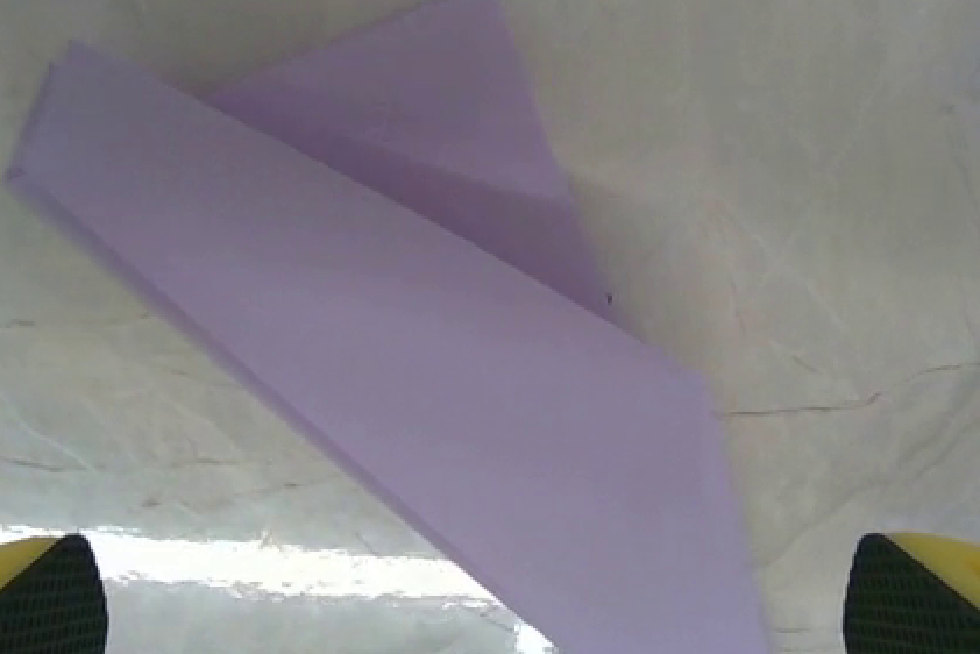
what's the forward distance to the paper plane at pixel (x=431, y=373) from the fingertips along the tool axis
roughly 6.2 centimeters
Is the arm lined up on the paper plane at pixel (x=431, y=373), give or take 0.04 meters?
yes
